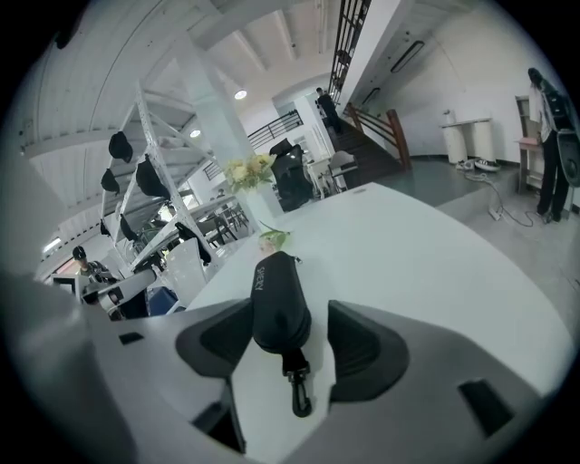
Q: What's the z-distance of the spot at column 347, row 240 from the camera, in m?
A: 0.268 m
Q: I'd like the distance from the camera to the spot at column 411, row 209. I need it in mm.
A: 251 mm
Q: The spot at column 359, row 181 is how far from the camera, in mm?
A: 2478 mm
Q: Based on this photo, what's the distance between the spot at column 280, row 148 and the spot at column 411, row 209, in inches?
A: 67.7 in
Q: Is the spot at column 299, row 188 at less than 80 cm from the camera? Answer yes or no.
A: no
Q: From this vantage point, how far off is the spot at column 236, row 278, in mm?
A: 315 mm
